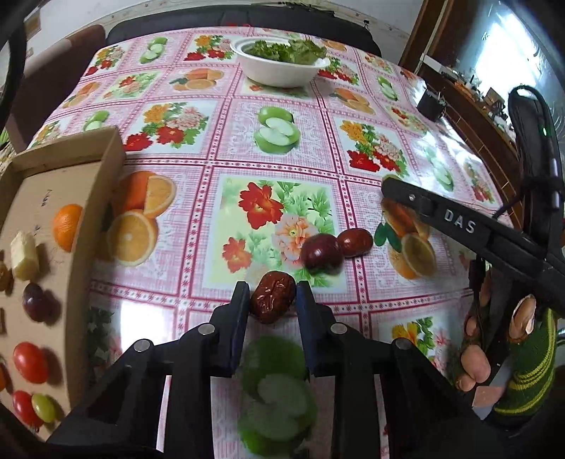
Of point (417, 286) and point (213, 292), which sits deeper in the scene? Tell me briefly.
Of the pair point (417, 286) and point (213, 292), the one farther out is point (417, 286).
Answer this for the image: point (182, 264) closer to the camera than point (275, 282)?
No.
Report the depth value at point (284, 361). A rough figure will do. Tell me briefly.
Along the camera's viewing axis, point (284, 361) is 116 mm out.
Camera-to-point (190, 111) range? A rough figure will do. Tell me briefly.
Point (190, 111) sits 214 mm from the camera.
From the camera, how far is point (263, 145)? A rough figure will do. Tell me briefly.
Looking through the camera, point (263, 145) is about 201 mm away.
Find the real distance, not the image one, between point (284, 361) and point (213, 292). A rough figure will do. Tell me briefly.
The real-world distance between point (284, 361) and point (213, 292) is approximately 62 mm.
